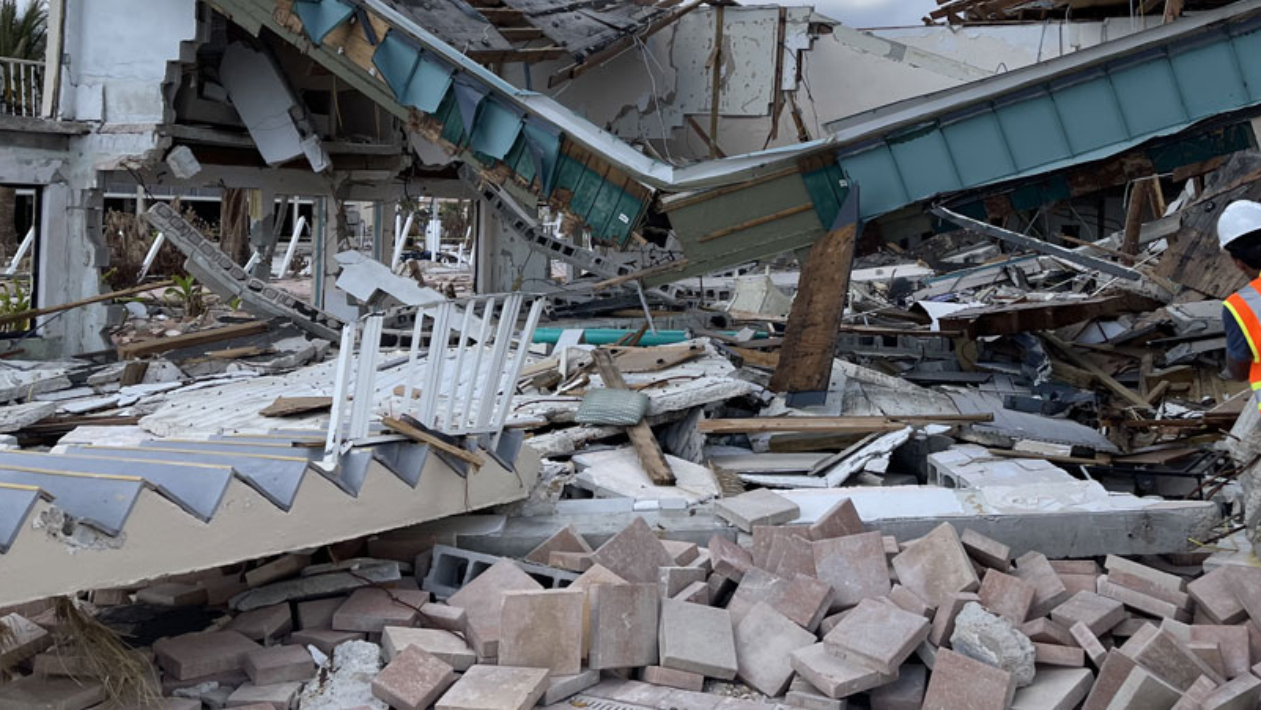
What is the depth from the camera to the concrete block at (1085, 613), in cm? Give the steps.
Edges: (1058, 604), (1121, 622)
Real size parallel to the image plane ≈ 31.2 cm
Apparent size = √((1121 - 1058)² + (622 - 604)²) = 66 px
Focal length ≈ 1070 px
Distance = focal length × real size / apparent size = 1070 × 31.2 / 66 = 505.8 cm
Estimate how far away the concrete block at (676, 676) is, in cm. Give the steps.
Edges: (641, 672), (704, 683)
Real size parallel to the image plane ≈ 28.1 cm
Apparent size = √((704 - 641)² + (683 - 672)²) = 64 px
Distance = focal length × real size / apparent size = 1070 × 28.1 / 64 = 469.8 cm
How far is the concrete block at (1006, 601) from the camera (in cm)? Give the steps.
Edges: (980, 584), (1030, 610)
Real size parallel to the image plane ≈ 26.8 cm
Apparent size = √((1030 - 980)² + (610 - 584)²) = 56 px
Distance = focal length × real size / apparent size = 1070 × 26.8 / 56 = 512.1 cm
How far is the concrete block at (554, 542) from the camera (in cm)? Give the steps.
Edges: (525, 559), (589, 544)
Real size parallel to the image plane ≈ 36.3 cm
Apparent size = √((589 - 525)² + (559 - 544)²) = 66 px
Distance = focal length × real size / apparent size = 1070 × 36.3 / 66 = 588.5 cm
